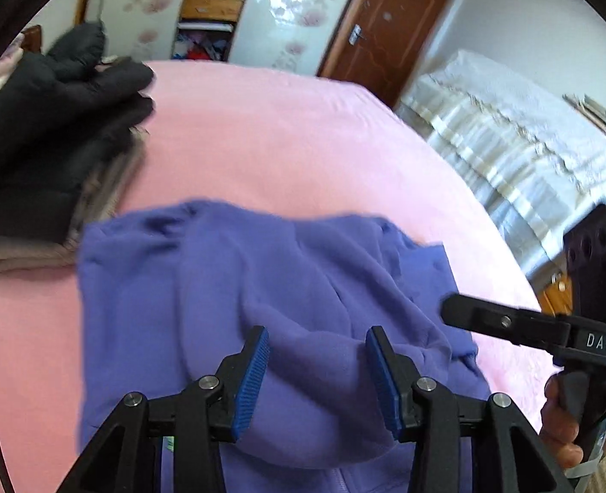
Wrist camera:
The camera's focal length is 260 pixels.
Operator: Please estimate how far the hoodie seen at [281, 285] lies from pixel [131, 355].
Robot: 153 mm.
Operator: Which one is deeper in the image, the bed seen at [294, 139] or the hoodie seen at [281, 285]?
Robot: The bed.
Operator: How much distance separates the camera from pixel [128, 372]?
Robot: 172 mm.
Operator: I need the actual distance from the bed seen at [294, 139] to pixel [306, 480], not the on-screen one.
Robot: 603 mm.
Operator: Is it the case that pixel [283, 99] is closer to the camera than pixel [131, 355]?
Robot: Nope.
Operator: Along the viewing direction, how far away is pixel [523, 198]?
Robot: 890 mm.
Operator: I wonder if pixel [184, 187] is further away from the camera than pixel [297, 157].
Robot: Nope.
